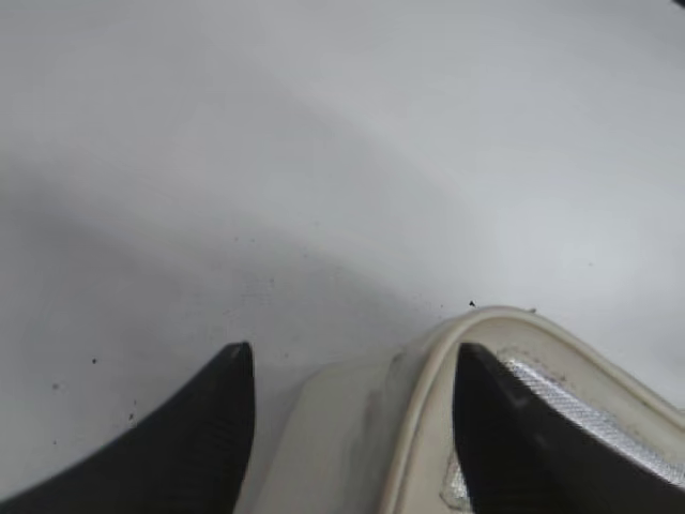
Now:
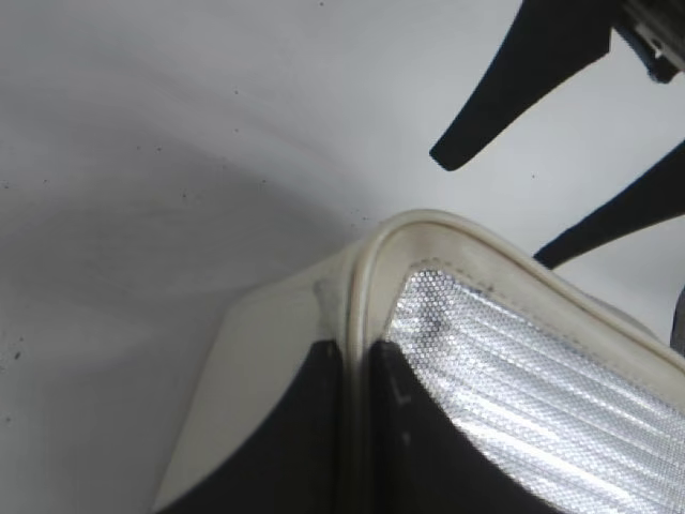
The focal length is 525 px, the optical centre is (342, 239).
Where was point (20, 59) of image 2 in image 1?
[146, 169]
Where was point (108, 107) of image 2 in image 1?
[211, 206]
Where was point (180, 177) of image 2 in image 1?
[265, 264]
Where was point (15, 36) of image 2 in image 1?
[143, 151]
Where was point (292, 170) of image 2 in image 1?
[360, 258]
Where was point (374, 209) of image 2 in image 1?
[433, 294]
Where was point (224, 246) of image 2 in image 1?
[299, 325]
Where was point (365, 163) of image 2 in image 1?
[425, 252]
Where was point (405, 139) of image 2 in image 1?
[462, 231]
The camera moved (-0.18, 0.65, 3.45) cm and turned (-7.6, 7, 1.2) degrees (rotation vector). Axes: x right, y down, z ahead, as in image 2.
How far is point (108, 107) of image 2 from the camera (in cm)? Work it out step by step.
Match in image 1: (211, 206)
Lens distortion: small
Without the rotation = (211, 206) rotated by (7.6, -7, -1.2) degrees = (136, 136)
Shift in y = 136 - 107 = 29 px
Pixels from centre = 136 - 239 = -103 px
Depth = (focal length * move down - pixels from centre * move ahead) / shift = (525 * 0.65 - (-103) * 3.45) / 29 = (341.25 - (-355.35)) / 29 = 696.6 / 29 = 24.0 cm
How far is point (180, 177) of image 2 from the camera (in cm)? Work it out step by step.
Match in image 1: (265, 264)
Lens distortion: small
Without the rotation = (265, 264) rotated by (7.6, -7, -1.2) degrees = (197, 196)
Shift in y = 196 - 177 = 19 px
Pixels from centre = 196 - 239 = -43 px
Depth = (focal length * move down - pixels from centre * move ahead) / shift = (525 * 0.65 - (-43) * 3.45) / 19 = (341.25 - (-148.35)) / 19 = 489.6 / 19 = 25.8 cm
